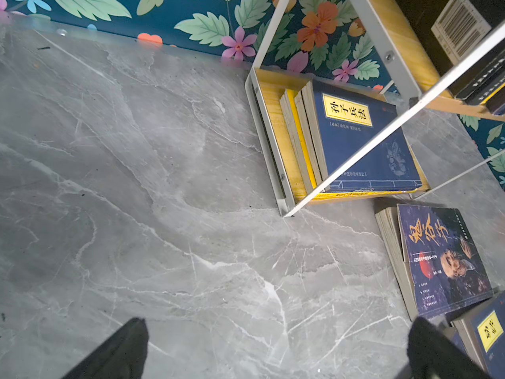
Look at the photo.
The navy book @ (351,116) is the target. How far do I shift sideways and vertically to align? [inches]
It needs 3.9in to the right and 0.1in up.
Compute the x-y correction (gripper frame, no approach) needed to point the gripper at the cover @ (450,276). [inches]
Shift 10.8in to the right and 9.0in down.
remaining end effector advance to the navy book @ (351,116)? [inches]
The navy book @ (351,116) is 11.4in ahead.
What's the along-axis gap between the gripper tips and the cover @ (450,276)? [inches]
9.8in from the fingertips.
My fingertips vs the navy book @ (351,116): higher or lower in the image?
In the image, the fingertips appear lower than the navy book @ (351,116).
